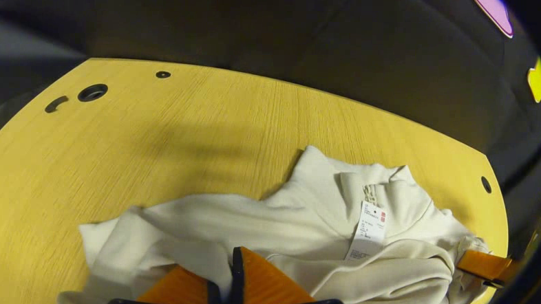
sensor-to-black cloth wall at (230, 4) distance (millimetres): 232
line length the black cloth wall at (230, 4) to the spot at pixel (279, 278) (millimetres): 335
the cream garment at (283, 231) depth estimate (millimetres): 183
